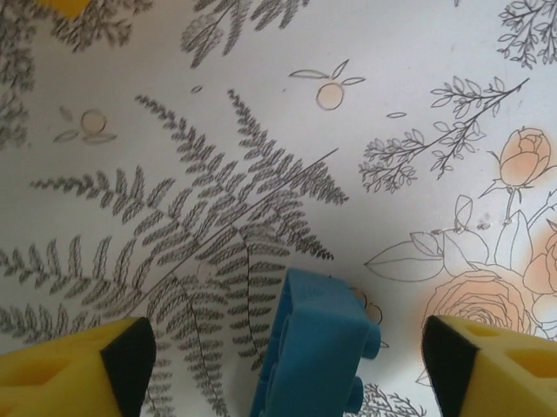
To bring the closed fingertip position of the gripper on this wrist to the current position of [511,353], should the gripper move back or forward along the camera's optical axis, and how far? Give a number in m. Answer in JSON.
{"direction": "back", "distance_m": 0.025}

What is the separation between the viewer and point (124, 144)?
0.344 ft

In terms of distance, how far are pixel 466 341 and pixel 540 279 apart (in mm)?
61

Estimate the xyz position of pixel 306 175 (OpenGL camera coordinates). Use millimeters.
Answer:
(8, 11, -107)

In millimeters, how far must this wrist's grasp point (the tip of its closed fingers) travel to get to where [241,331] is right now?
25

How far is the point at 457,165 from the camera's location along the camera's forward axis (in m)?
0.11

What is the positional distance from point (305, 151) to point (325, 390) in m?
0.07

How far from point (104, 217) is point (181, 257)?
27 mm

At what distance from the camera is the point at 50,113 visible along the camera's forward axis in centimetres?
10.3

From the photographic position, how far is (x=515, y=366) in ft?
0.21

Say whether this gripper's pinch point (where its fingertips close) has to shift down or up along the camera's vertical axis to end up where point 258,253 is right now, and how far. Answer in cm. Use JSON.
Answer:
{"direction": "up", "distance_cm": 2.0}

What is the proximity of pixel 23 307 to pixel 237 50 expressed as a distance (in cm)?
10.8

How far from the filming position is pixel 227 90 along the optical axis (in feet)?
0.34

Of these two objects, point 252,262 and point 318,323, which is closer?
point 318,323

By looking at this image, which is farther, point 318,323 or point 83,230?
point 83,230

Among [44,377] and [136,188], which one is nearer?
[44,377]

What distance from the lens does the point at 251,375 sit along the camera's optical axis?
0.12m

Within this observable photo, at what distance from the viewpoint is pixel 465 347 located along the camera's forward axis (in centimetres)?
7.4

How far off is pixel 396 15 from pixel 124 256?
113mm

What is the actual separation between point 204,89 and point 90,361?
78mm

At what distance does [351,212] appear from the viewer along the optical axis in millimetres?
109

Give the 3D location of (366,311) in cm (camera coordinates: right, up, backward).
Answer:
(2.8, -3.4, -11.3)

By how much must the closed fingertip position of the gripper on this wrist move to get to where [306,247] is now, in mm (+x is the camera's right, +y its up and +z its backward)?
(6, 22, -16)

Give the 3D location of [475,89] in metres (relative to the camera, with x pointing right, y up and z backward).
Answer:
(0.060, 0.037, -0.104)

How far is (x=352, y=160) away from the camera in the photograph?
107mm
